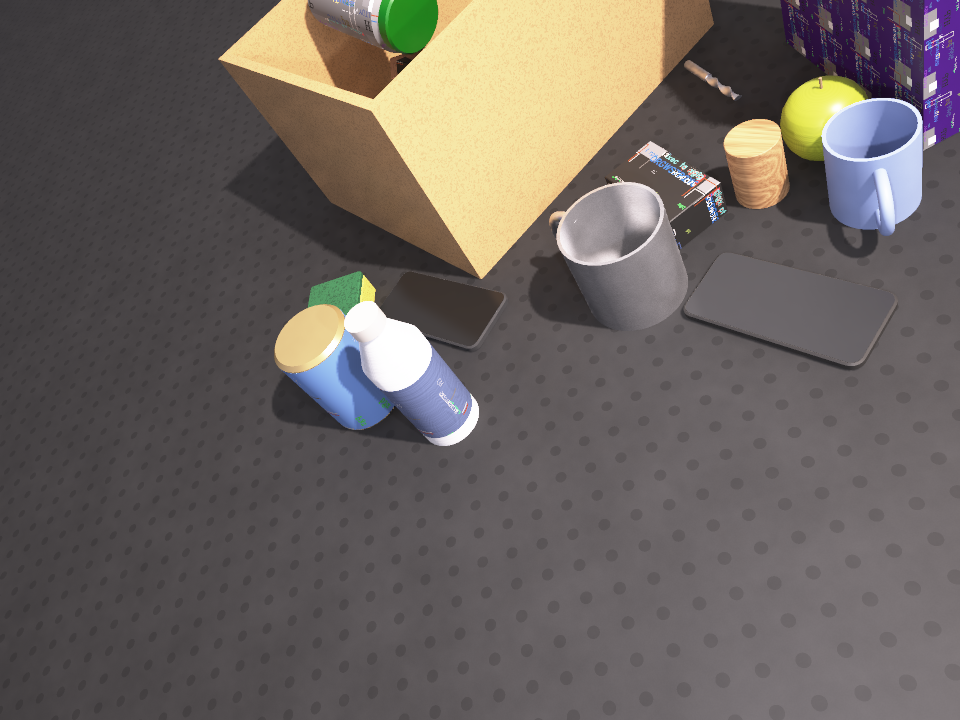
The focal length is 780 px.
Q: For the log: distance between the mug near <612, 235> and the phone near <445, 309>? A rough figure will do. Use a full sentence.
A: A string stretched from the mug near <612, 235> to the phone near <445, 309> would measure 18 cm.
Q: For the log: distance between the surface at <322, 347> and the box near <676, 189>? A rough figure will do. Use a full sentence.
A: A string stretched from the surface at <322, 347> to the box near <676, 189> would measure 34 cm.
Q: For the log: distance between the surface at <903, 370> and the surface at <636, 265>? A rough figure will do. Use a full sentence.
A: A string stretched from the surface at <903, 370> to the surface at <636, 265> would measure 21 cm.
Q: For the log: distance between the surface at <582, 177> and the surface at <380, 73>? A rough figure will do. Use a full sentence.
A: A string stretched from the surface at <582, 177> to the surface at <380, 73> would measure 31 cm.
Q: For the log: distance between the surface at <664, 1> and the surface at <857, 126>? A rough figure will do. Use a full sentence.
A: A string stretched from the surface at <664, 1> to the surface at <857, 126> would measure 28 cm.
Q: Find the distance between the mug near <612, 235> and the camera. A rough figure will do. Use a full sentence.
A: In camera coordinates, the mug near <612, 235> has a depth of 70 cm.
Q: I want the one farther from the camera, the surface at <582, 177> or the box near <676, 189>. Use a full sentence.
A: Of the two, the surface at <582, 177> and the box near <676, 189>, the farther is the surface at <582, 177>.
